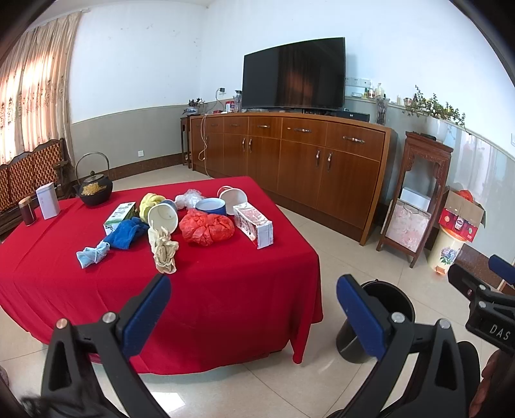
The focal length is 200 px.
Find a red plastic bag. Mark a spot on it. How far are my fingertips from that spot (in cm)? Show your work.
Where the fingertips would meet: pixel (251, 270), depth: about 13.1 cm
Red plastic bag: pixel (201, 228), depth: about 36.8 cm
Ahead = object depth - fingertip depth = 36.8 - 13.1 = 23.7 cm
Right of the fingertips: about -9.7 cm
Down from the fingertips: about -1.7 cm
Straight-line distance = sqrt(ahead^2 + right^2 + down^2) = sqrt(23.7^2 + (-9.7)^2 + (-1.7)^2) = 25.7 cm
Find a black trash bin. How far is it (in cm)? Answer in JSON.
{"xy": [394, 299], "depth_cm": 52.2}
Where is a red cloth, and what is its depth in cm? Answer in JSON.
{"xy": [238, 302], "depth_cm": 36.2}
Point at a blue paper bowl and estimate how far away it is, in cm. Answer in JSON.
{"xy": [211, 205], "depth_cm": 43.3}
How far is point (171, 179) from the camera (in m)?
2.260
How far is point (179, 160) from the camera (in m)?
2.891
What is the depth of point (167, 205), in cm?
40.0
